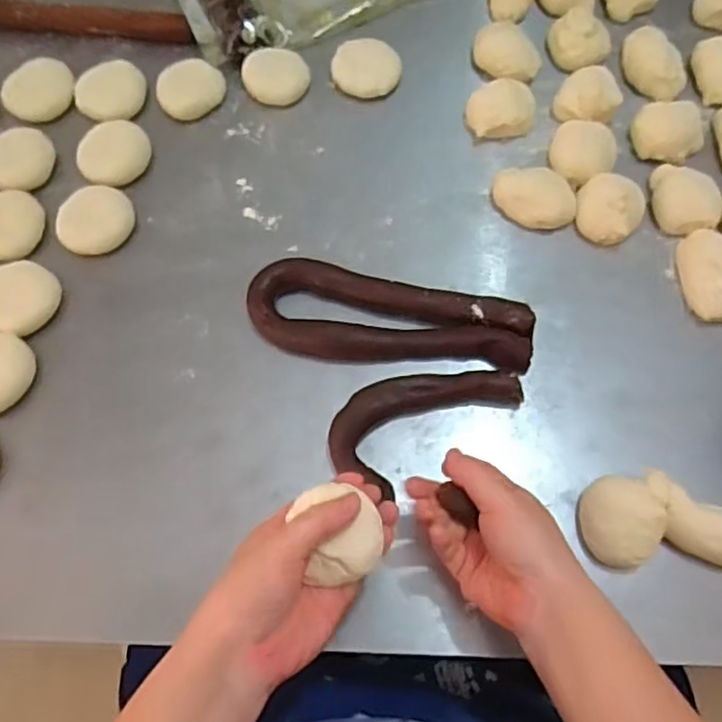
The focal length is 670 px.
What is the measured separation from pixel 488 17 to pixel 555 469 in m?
0.49

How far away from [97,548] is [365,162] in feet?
1.40

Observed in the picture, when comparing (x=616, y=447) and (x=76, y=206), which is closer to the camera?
(x=616, y=447)

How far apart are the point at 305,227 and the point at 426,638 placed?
1.229ft

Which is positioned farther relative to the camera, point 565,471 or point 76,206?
point 76,206

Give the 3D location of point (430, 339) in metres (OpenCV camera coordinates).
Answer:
(0.060, -0.018, 0.573)

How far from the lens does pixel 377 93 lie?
2.221 feet

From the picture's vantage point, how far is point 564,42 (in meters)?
0.69

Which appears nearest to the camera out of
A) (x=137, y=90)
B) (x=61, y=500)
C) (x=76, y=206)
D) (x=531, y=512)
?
(x=531, y=512)

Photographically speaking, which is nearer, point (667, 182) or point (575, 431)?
point (575, 431)

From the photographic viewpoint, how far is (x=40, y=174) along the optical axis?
2.127 feet

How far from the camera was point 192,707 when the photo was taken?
1.131 feet

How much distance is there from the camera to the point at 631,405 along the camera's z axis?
1.850ft

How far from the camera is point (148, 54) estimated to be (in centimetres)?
72.9

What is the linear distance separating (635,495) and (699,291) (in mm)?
201

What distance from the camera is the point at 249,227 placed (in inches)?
24.81

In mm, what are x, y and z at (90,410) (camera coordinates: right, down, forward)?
(-233, 42, 574)

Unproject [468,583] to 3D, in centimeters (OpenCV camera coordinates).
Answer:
(7.2, 14.9, 44.7)

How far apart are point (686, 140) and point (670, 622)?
438mm

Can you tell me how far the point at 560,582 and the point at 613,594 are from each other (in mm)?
136

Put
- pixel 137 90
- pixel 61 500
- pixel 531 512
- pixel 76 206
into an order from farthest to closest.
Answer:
pixel 137 90 > pixel 76 206 > pixel 61 500 > pixel 531 512

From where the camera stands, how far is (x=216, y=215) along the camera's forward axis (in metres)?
0.64

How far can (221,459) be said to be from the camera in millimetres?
550
